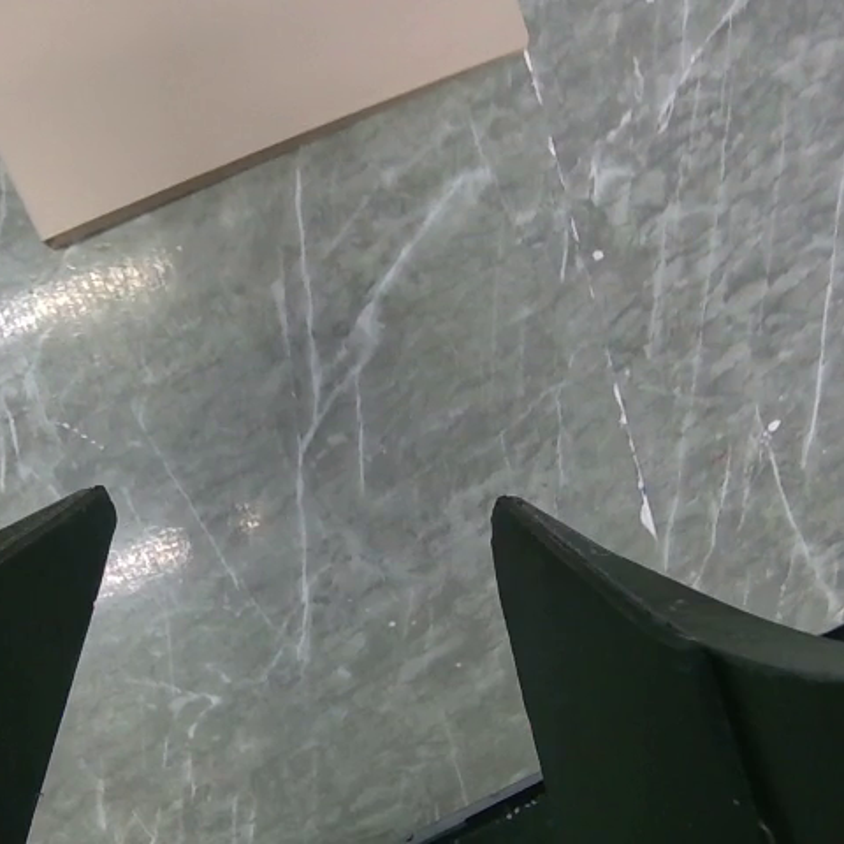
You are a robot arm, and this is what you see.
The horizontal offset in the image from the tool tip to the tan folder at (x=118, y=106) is 82 millimeters left.
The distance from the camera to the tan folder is 283 millimeters.
